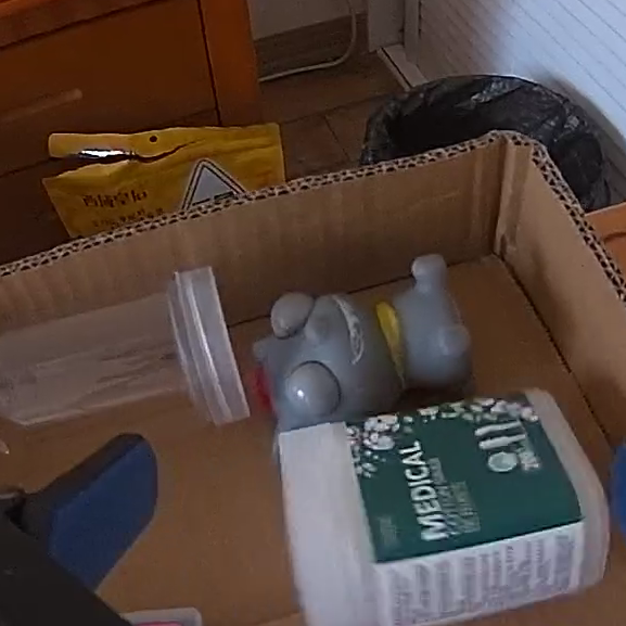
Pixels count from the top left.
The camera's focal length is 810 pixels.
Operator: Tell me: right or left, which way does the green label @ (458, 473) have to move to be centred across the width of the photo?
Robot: left
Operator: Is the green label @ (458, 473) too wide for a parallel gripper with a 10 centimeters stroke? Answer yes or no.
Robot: no
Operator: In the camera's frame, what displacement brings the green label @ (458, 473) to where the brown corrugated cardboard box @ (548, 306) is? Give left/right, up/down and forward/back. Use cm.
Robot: right 4.1 centimeters, up 4.0 centimeters, forward 8.3 centimeters
